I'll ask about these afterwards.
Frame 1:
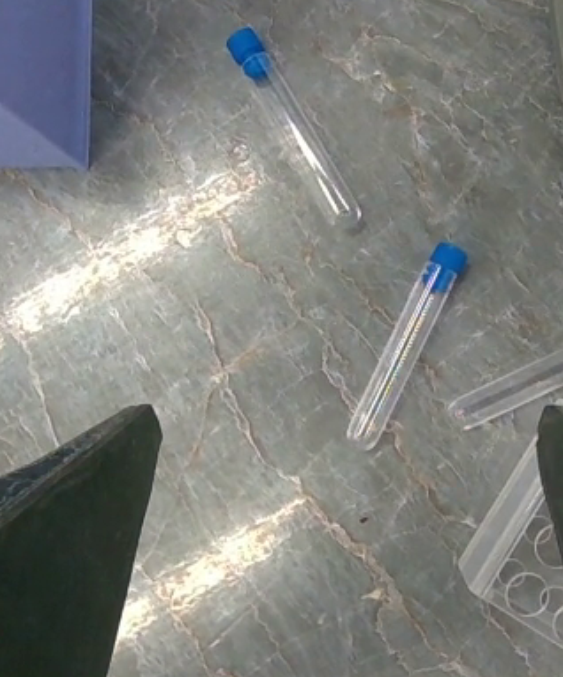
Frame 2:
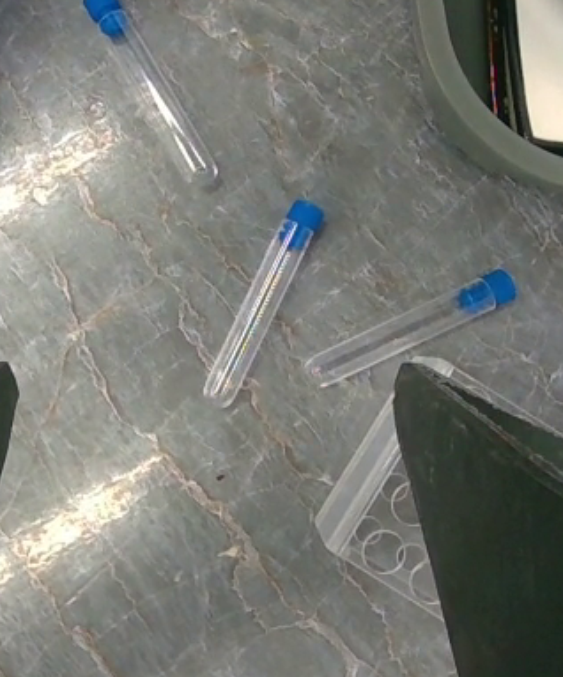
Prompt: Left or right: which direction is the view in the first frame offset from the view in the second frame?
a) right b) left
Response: b) left

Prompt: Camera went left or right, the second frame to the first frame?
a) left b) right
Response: a) left

